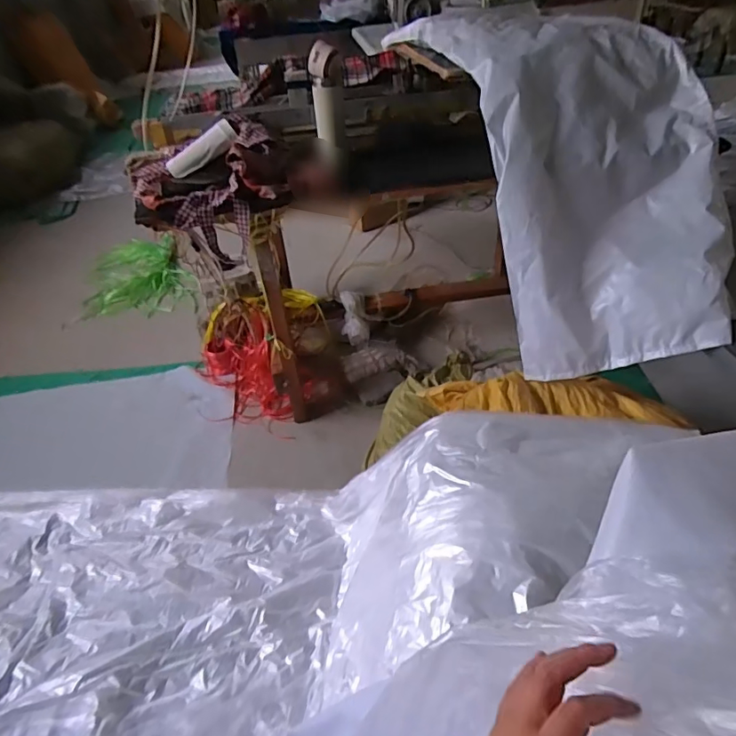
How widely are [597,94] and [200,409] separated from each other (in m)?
1.409

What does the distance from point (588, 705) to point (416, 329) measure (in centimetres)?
167.5

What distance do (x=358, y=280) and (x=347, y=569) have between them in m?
1.084

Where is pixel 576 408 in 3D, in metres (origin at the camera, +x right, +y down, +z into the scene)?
(0.481, 0.093, 1.186)

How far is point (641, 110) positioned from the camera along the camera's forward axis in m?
1.174

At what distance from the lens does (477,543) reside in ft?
2.887

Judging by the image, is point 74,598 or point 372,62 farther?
point 372,62

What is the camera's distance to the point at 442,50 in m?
1.287

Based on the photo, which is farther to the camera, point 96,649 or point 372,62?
point 372,62

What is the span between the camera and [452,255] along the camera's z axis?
235.7 centimetres

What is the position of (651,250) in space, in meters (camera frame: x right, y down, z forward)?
(0.625, -0.260, 1.136)

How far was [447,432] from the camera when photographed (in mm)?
1107

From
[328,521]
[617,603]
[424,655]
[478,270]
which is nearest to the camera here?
[617,603]

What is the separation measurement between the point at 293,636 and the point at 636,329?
1003 millimetres

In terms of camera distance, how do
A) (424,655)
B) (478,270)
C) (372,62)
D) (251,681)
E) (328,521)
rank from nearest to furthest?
(424,655), (251,681), (328,521), (372,62), (478,270)

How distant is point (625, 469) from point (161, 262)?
256.1 centimetres

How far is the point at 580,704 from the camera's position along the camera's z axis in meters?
0.315

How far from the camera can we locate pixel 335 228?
2.261 metres

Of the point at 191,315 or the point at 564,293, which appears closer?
the point at 564,293

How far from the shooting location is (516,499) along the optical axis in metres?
0.928

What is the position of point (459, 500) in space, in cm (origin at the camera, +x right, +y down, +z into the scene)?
(17.1, 24.9, 96.3)

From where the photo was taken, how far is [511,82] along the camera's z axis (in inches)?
43.04

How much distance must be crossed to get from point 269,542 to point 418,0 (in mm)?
2502
